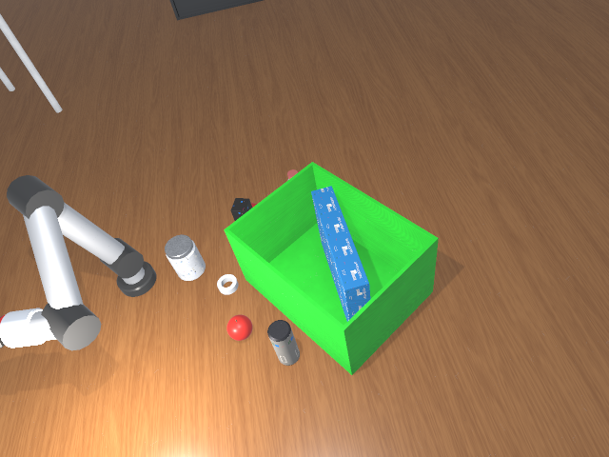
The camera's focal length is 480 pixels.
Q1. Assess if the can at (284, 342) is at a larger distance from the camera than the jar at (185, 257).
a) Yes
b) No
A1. b

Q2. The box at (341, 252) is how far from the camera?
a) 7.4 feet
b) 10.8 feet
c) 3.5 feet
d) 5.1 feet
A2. c

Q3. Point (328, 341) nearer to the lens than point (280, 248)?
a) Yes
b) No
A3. a

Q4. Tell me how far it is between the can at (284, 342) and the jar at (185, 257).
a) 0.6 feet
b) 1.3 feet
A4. b

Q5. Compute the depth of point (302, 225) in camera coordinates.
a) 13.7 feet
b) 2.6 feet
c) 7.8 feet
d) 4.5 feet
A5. d

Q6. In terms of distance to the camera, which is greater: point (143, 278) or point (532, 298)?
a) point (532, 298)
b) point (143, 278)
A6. b

